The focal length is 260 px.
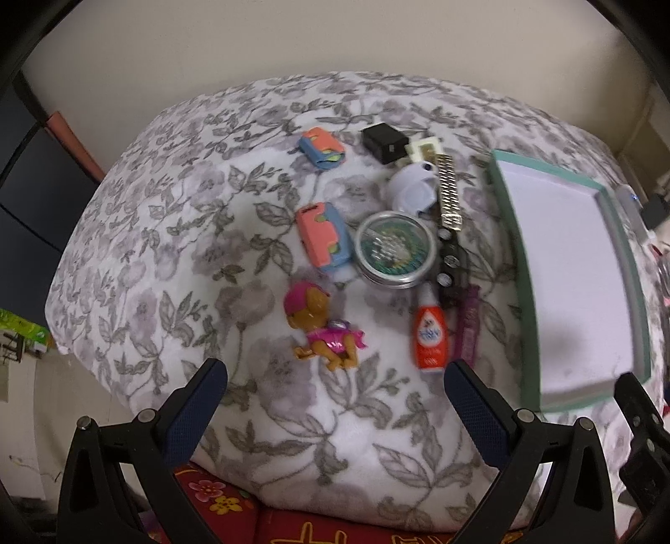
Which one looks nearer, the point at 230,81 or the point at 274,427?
the point at 274,427

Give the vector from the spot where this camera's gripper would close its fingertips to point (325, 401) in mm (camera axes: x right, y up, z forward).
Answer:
(-7, -60, 67)

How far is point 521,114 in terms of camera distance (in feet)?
1.01

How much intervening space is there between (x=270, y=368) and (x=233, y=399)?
4.8 centimetres

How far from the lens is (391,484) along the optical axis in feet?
0.53

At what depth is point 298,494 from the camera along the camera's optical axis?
16.5 centimetres

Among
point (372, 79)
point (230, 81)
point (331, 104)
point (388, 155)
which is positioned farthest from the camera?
point (230, 81)

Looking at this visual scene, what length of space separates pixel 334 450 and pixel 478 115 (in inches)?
19.64

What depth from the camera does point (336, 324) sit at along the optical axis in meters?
0.20

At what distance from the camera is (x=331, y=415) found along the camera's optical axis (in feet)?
0.63

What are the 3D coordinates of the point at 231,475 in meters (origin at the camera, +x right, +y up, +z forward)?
(-0.094, -0.173, 0.176)

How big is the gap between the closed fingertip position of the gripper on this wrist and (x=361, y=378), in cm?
8.5

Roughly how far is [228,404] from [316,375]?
0.09 m

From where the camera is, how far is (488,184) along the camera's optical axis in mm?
256

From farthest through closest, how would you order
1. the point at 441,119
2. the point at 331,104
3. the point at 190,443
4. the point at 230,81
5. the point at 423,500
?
1. the point at 230,81
2. the point at 331,104
3. the point at 441,119
4. the point at 423,500
5. the point at 190,443

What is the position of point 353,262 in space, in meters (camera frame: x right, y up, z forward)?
(0.018, 0.024, 0.241)

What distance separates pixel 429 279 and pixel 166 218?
13.89 inches

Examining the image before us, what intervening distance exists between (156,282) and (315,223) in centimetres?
21.4

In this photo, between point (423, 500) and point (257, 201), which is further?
point (257, 201)

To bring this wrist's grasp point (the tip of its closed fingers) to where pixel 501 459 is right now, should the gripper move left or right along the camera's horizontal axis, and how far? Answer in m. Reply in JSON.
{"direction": "right", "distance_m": 0.053}

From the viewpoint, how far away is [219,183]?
314 millimetres

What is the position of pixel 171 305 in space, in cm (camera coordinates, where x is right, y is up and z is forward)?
(-18.8, -2.0, 25.4)

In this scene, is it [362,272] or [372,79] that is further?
[372,79]

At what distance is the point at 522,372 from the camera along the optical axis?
0.18 m

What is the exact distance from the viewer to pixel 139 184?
1.217ft

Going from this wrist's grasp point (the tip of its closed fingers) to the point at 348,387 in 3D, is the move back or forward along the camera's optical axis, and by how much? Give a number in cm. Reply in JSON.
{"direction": "forward", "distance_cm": 7.0}
